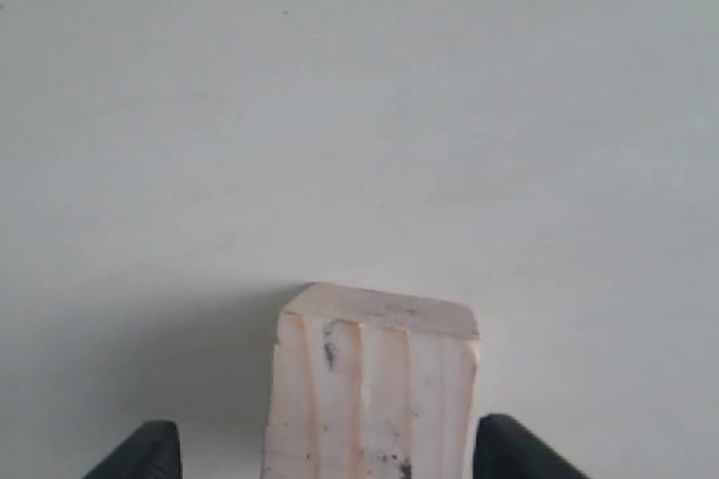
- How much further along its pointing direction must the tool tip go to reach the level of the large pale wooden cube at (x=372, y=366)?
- The large pale wooden cube at (x=372, y=366) is 1.6 in ahead.
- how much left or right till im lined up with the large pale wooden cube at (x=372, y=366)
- I'd say 0.5 in to the right.
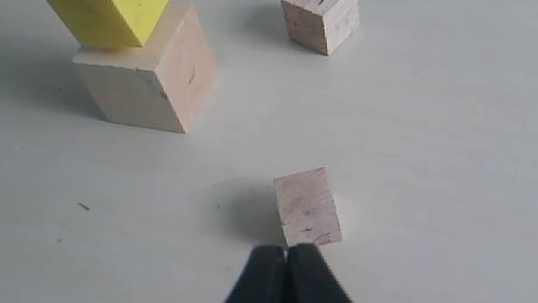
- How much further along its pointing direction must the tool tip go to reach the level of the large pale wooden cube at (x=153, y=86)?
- The large pale wooden cube at (x=153, y=86) is 13.4 in ahead.
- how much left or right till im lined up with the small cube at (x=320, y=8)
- I'd say 1.6 in to the right.
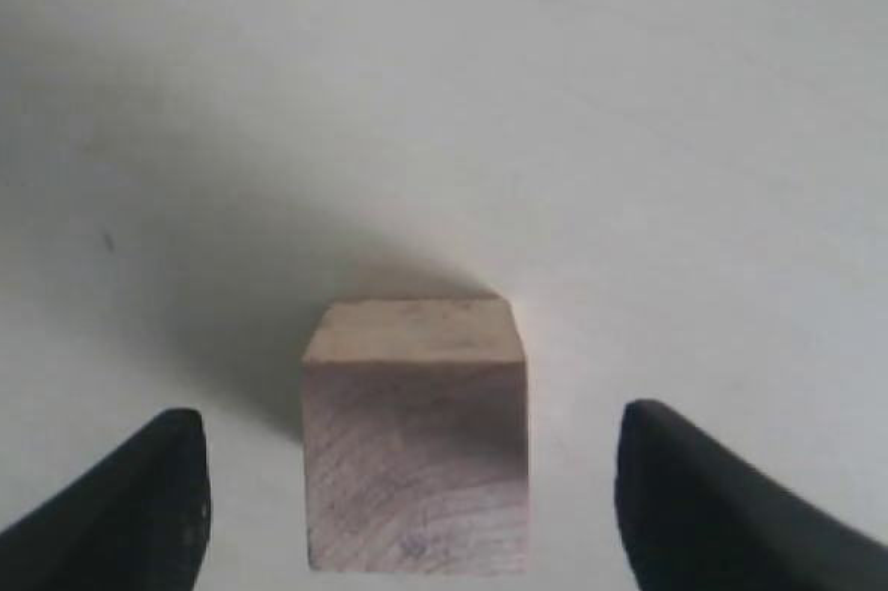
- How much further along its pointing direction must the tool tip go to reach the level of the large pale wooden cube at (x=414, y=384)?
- The large pale wooden cube at (x=414, y=384) is 0.3 in ahead.
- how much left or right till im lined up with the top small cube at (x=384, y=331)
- I'd say 0.2 in to the left.
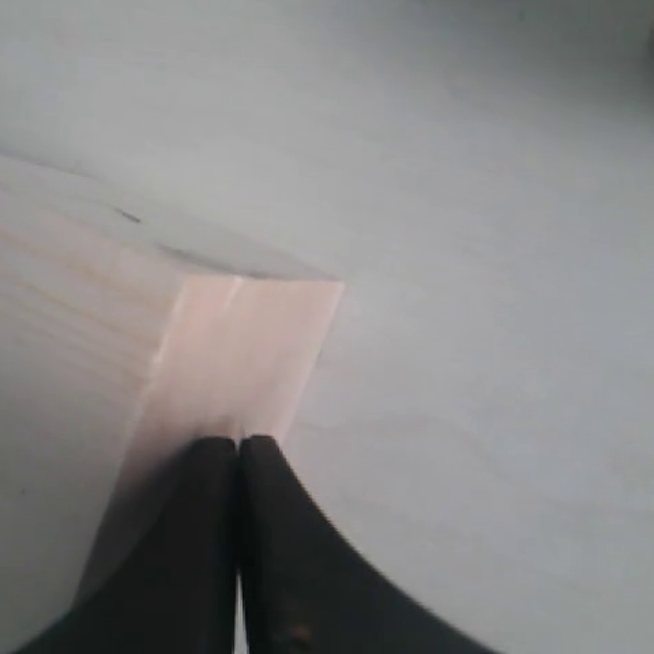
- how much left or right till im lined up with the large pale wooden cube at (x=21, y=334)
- I'd say 1.4 in to the left.
